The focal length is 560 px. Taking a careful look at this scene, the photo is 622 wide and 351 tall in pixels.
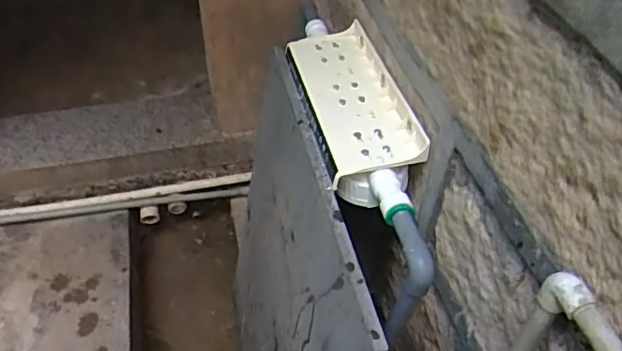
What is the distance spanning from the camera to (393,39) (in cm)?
76.6

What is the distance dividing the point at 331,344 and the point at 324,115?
326 millimetres

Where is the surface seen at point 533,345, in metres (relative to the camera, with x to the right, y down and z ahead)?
(0.212, 0.162, 0.530)

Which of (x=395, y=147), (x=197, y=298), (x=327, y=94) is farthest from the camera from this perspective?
(x=197, y=298)

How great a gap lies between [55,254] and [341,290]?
1053 mm

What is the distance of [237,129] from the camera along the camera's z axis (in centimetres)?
154.7

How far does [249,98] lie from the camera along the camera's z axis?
145.1 centimetres

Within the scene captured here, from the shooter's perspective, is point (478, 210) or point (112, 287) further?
point (112, 287)

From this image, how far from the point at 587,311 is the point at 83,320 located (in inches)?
46.09

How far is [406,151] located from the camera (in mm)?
748

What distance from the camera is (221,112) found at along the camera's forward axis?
1530mm

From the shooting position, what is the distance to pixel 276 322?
0.988 meters

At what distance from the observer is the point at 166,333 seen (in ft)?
4.700

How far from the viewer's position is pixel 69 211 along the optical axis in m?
1.511

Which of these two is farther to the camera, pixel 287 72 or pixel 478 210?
pixel 287 72

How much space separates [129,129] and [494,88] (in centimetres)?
122.5

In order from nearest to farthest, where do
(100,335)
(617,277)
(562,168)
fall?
1. (617,277)
2. (562,168)
3. (100,335)

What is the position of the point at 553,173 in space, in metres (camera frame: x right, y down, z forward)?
(0.213, -0.002, 0.489)

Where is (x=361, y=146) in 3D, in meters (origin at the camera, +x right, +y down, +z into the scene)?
(0.068, -0.040, 0.755)

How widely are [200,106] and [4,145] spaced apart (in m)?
0.530

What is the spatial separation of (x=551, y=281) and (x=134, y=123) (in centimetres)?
133.9

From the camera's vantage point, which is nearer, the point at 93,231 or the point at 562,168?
the point at 562,168

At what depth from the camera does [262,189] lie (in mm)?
1072
